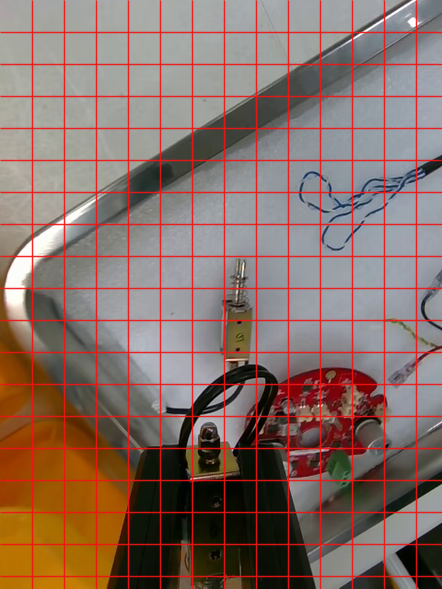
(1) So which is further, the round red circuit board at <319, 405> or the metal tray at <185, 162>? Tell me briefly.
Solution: I'd go with the round red circuit board.
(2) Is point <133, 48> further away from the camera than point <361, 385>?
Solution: no
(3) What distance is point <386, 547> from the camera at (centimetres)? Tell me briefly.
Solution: Approximately 28.4cm.
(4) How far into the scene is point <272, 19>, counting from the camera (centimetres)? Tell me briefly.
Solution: Approximately 16.9cm.
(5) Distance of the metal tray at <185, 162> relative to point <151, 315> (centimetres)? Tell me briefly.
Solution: About 8.2cm apart.
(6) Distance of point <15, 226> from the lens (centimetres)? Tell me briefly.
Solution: Approximately 17.1cm.
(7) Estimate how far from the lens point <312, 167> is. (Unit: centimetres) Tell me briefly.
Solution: That's 18.8cm.
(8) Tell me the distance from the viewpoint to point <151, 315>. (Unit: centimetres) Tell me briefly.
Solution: The camera is 19.3cm from point <151, 315>.
